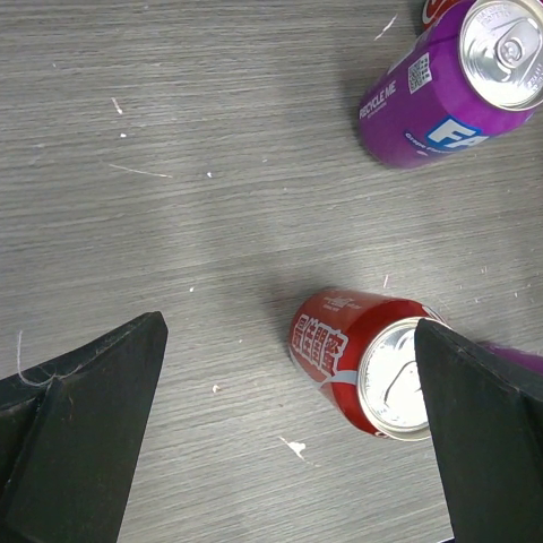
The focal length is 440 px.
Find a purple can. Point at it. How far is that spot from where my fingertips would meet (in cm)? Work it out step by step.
Where the fingertips would meet: pixel (287, 325), depth ≈ 14.9 cm
Purple can: pixel (474, 76), depth ≈ 19.1 cm
Ahead = object depth - fingertip depth = 19.1 - 14.9 = 4.2 cm
Right of the fingertips ≈ 8.1 cm
Down from the fingertips ≈ -10.4 cm
Straight-line distance = √(ahead² + right² + down²) = √(4.2² + 8.1² + (-10.4)²) = 13.8 cm
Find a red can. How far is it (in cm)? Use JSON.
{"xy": [352, 338], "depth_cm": 19.1}
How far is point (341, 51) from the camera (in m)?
0.294
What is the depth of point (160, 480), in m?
0.278
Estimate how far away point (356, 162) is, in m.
0.299
